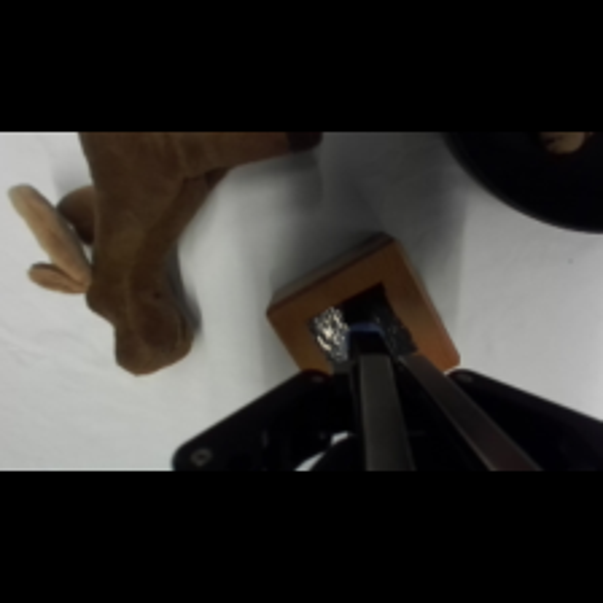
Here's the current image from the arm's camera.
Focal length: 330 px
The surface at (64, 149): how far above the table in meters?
roughly 0.000m
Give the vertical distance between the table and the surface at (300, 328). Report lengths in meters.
roughly 0.037m
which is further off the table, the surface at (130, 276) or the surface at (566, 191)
the surface at (130, 276)
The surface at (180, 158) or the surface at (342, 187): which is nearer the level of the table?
the surface at (342, 187)
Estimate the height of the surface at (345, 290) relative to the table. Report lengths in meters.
roughly 0.038m
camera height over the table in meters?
roughly 0.223m
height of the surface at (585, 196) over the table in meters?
roughly 0.028m
